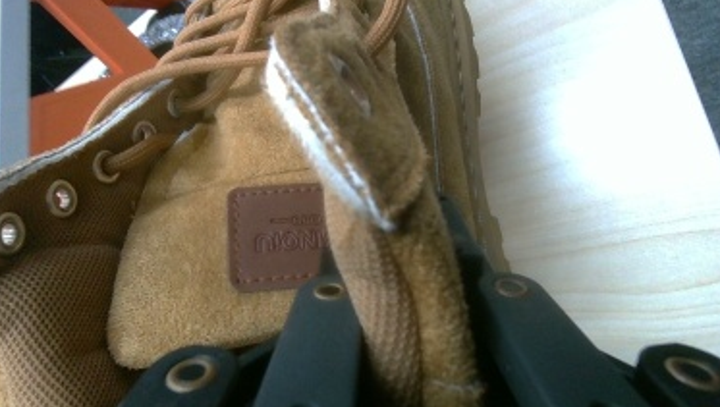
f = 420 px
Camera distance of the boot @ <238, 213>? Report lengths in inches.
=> 4.2 inches
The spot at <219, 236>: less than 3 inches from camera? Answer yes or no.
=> no
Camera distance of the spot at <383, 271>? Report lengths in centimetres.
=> 6.7 centimetres
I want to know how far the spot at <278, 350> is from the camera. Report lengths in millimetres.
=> 62 millimetres
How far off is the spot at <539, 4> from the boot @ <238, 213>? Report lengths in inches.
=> 8.0 inches
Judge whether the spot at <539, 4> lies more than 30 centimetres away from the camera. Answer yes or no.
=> no
